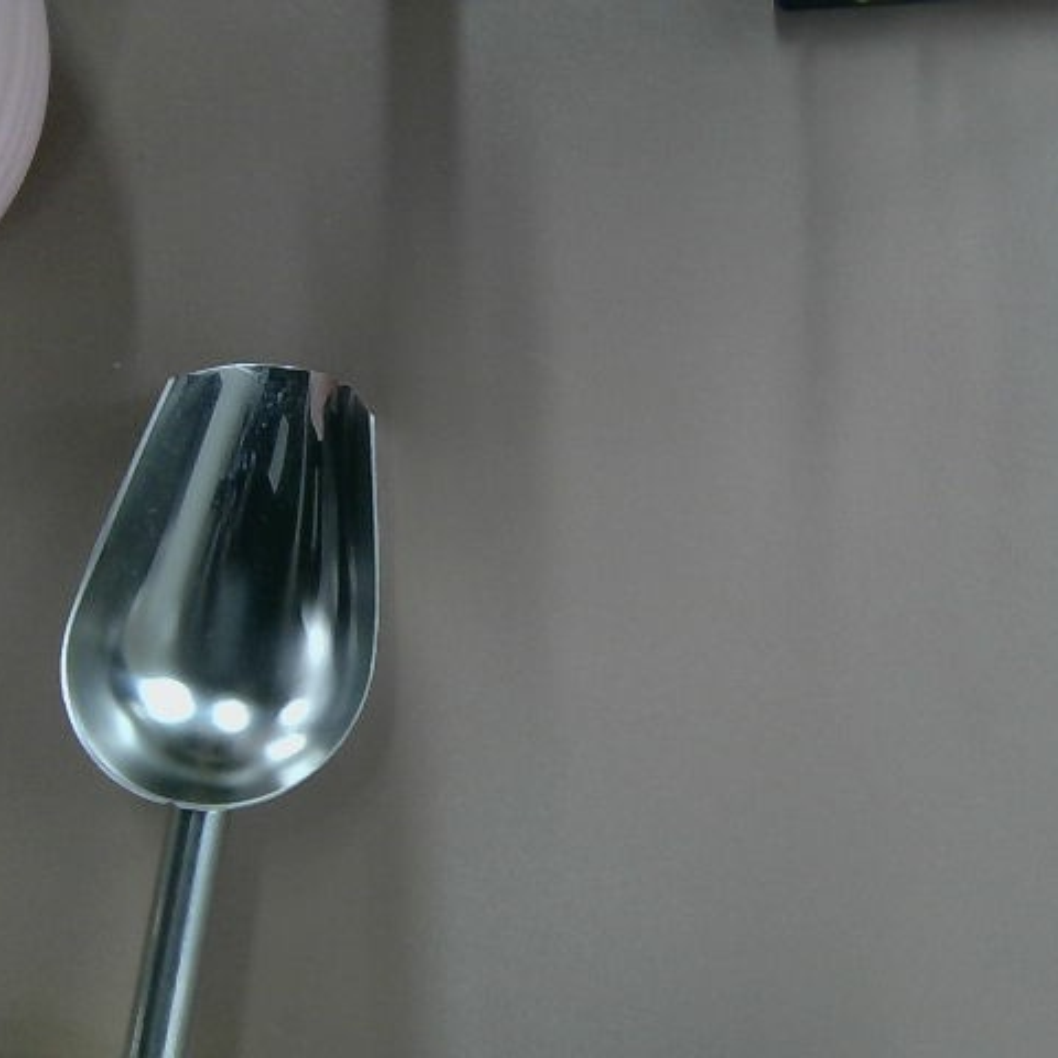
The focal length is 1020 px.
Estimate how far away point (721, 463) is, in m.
0.369
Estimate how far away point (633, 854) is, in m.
0.374
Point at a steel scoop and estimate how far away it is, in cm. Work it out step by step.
Location: (223, 618)
Edge pixels: (62, 654), (329, 753)
Size in pixels = sqrt((329 - 62)^2 + (753 - 654)^2) = 285 px
Physical size: about 8.9 cm
Distance from the camera = focal length * physical size / size in pixels = 1020 * 8.9 / 285 = 31.9 cm
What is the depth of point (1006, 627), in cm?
37.8
